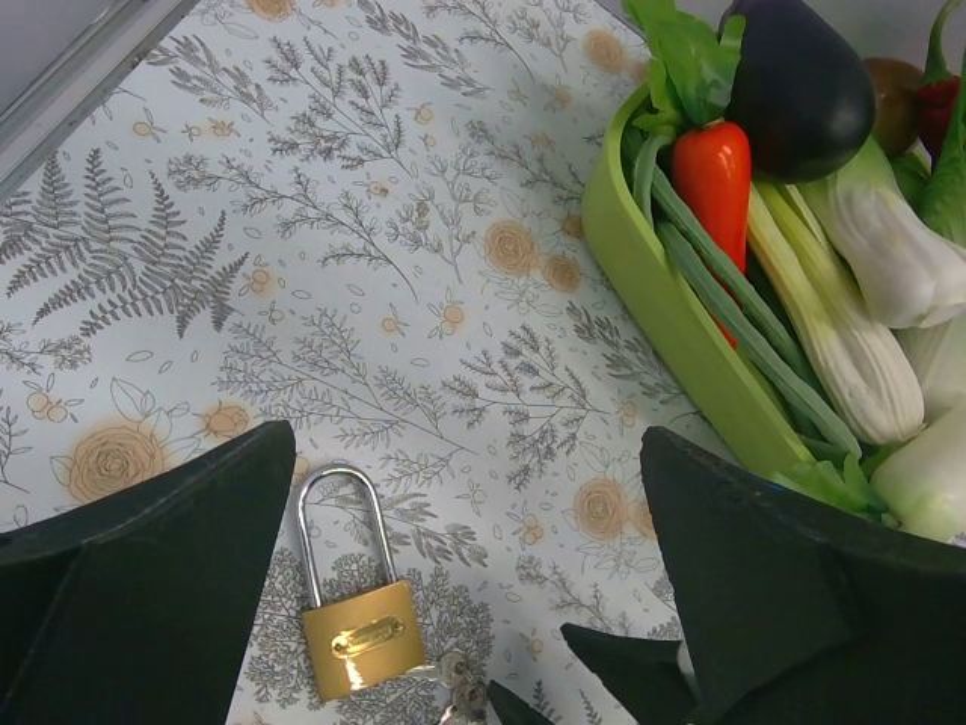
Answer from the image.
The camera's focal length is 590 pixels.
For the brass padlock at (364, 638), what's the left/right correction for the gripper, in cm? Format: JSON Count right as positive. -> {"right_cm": -5.3}
